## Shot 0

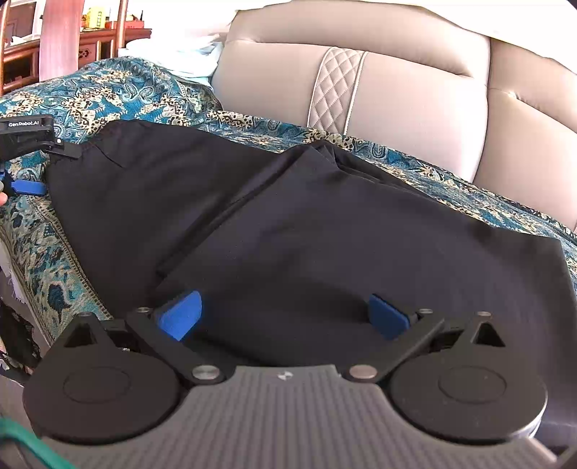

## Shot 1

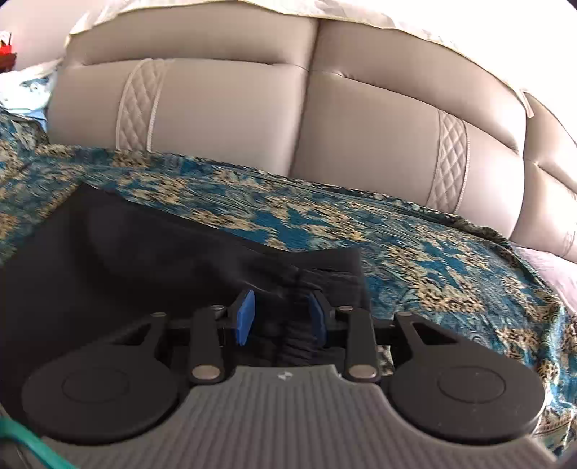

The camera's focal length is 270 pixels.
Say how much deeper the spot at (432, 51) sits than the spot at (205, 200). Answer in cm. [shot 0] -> 19.8 cm
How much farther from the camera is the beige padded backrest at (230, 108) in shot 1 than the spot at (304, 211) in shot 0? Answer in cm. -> 24.5 cm
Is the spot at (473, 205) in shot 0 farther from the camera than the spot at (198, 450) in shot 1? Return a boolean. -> True
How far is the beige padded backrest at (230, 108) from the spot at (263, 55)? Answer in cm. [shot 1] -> 14.1 cm
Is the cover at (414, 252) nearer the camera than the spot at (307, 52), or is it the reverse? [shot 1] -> The cover at (414, 252)
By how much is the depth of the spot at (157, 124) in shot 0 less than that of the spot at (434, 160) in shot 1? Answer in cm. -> 15.6 cm
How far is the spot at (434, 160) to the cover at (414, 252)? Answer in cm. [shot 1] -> 27.3 cm
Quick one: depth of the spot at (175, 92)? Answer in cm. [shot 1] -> 43.5 cm
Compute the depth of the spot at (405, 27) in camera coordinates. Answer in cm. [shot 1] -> 42.3 cm
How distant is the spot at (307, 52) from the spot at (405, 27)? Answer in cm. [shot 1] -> 23.4 cm
